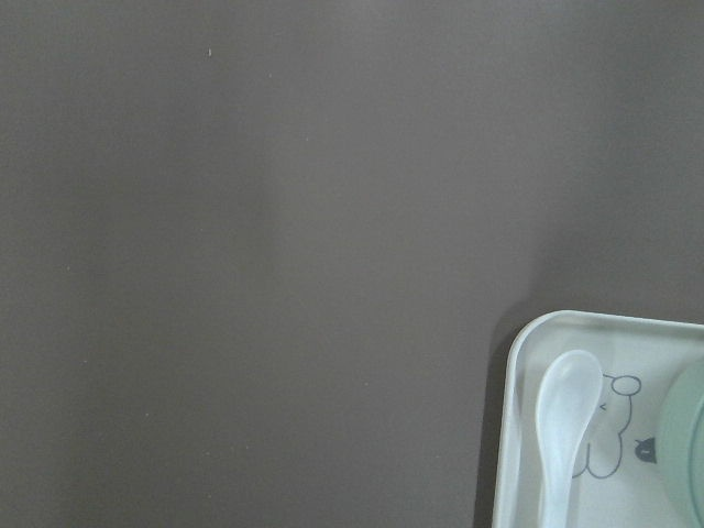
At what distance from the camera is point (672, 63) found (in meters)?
0.321

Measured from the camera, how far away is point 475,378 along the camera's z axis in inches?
11.87

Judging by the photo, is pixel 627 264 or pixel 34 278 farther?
pixel 627 264

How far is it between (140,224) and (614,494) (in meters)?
0.320

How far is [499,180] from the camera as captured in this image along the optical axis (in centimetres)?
30.7

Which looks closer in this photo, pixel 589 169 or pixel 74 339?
pixel 74 339

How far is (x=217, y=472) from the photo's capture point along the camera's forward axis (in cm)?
28.4

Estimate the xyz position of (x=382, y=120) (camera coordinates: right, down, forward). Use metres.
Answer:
(0.017, -0.086, 0.300)

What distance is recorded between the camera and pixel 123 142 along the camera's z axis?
0.932 feet

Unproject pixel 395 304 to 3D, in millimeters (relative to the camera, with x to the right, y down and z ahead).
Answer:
(25, 22, 298)

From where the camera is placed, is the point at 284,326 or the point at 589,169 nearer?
the point at 284,326

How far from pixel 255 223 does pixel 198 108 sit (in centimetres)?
7.3

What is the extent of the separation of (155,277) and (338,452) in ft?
0.467

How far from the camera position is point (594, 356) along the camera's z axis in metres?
0.285

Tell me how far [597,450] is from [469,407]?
0.275 ft

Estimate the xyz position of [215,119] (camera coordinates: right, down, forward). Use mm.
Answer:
(-78, -84, 290)

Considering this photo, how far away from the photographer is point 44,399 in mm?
276

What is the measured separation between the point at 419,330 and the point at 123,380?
0.167 metres

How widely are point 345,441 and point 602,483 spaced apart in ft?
0.516

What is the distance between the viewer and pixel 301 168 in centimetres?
29.4

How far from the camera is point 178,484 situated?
0.282 meters
